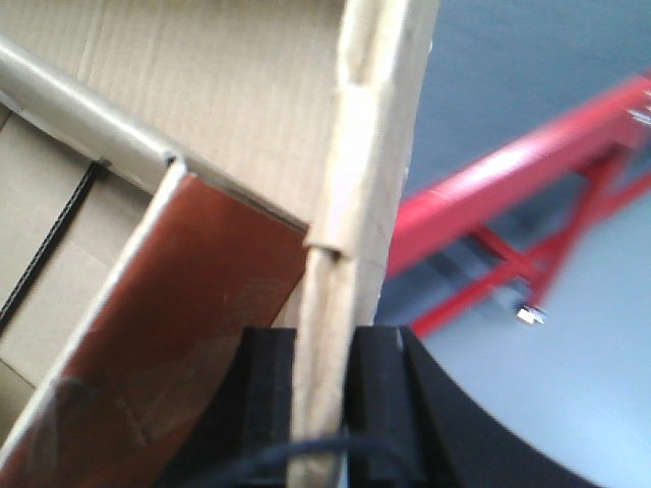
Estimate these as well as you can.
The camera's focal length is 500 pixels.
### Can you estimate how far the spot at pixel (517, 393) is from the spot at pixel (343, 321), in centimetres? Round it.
approx. 110 cm

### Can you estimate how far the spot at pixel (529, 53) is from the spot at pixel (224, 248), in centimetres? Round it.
approx. 70 cm

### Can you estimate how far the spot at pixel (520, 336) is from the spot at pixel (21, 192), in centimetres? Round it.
approx. 100 cm

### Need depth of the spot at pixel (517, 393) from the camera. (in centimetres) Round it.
approx. 106 cm

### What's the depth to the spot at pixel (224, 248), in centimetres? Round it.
approx. 15 cm

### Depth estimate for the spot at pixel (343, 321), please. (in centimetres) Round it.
approx. 9 cm

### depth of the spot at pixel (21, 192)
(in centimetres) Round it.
approx. 30 cm

